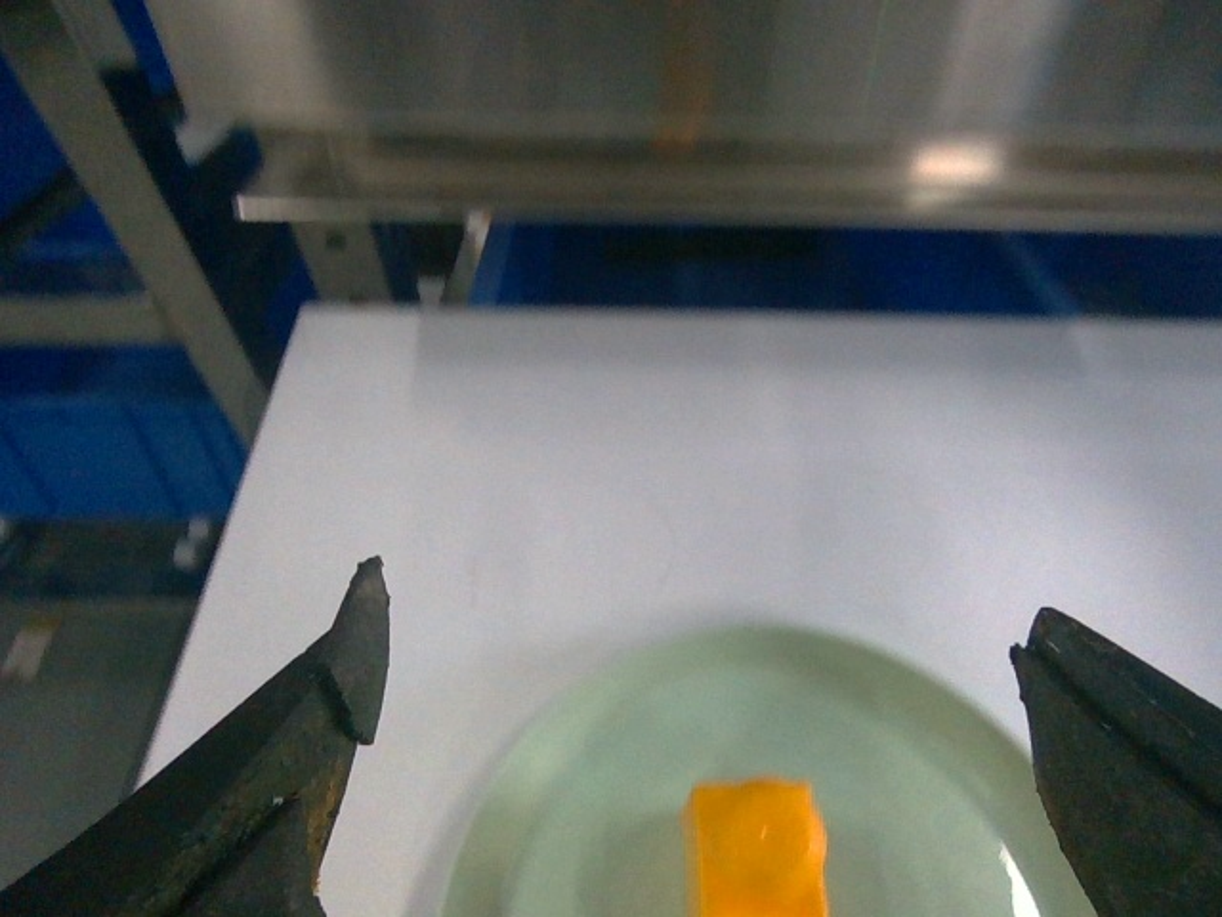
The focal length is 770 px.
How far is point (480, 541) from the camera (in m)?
0.29
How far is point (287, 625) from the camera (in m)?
0.27
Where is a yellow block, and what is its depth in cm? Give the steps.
Pixel: (758, 849)
Edges: (684, 847), (827, 847)
Apparent span = 827 - 684 = 143 px
Actual span ≈ 3.4 cm
Distance from the camera = focal length * actual span / apparent span = 770 * 3.4 / 143 = 18.3 cm
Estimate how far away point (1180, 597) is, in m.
0.28
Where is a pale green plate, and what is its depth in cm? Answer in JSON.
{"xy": [594, 805], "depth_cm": 22.9}
